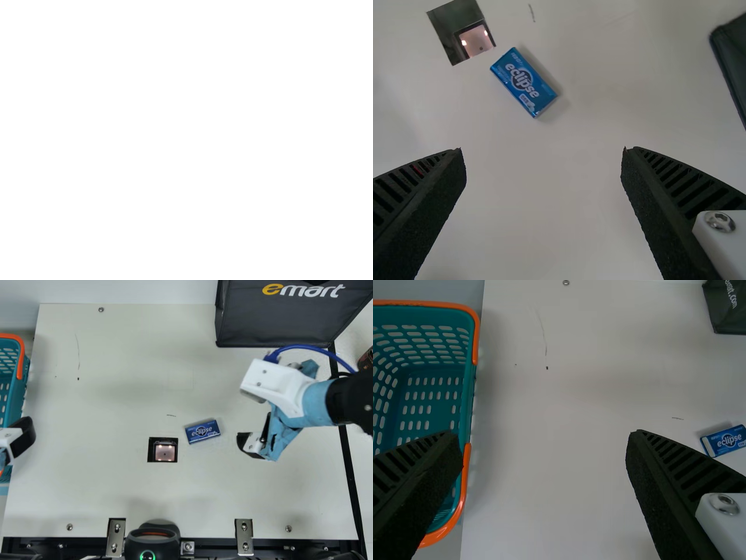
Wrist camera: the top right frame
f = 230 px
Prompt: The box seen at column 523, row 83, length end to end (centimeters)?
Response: Around 7.5 cm.

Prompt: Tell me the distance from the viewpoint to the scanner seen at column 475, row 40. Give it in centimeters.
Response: Around 26.6 cm.

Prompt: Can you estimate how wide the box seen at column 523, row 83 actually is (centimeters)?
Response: Around 3.6 cm.

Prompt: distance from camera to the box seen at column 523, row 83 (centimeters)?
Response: Around 25.5 cm.

